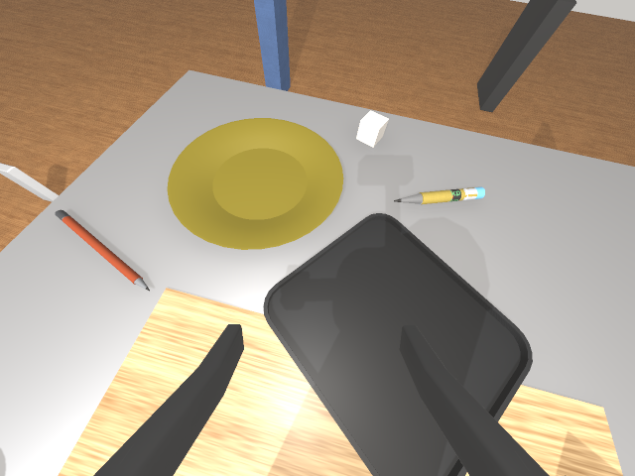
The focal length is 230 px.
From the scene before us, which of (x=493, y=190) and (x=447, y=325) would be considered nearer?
(x=447, y=325)

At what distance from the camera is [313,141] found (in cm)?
29.3

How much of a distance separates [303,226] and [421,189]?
0.529ft

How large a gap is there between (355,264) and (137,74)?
2.284 m

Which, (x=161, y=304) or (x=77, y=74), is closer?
(x=161, y=304)

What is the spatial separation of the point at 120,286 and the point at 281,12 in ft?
5.400

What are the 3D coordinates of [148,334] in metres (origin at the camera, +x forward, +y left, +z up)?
(0.191, 0.143, -0.082)

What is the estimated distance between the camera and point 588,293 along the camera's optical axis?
0.232 m

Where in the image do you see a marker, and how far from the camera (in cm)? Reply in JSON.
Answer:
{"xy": [444, 195], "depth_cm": 26.4}

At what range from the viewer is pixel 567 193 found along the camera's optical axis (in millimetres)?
294

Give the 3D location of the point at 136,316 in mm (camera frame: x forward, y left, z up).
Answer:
(198, 159, -69)

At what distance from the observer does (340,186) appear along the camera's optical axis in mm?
256

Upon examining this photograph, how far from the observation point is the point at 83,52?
1735 millimetres

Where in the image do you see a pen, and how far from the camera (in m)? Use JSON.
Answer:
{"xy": [101, 249], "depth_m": 0.217}

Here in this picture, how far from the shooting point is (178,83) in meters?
0.360

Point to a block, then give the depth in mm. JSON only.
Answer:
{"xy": [371, 128], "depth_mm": 296}

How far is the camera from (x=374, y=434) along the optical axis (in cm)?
16.6

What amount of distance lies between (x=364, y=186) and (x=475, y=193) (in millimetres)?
130

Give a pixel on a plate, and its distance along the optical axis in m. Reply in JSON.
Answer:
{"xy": [255, 183], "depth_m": 0.269}

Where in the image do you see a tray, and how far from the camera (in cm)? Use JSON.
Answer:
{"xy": [360, 340], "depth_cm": 19.5}

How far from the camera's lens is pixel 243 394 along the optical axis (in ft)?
0.576
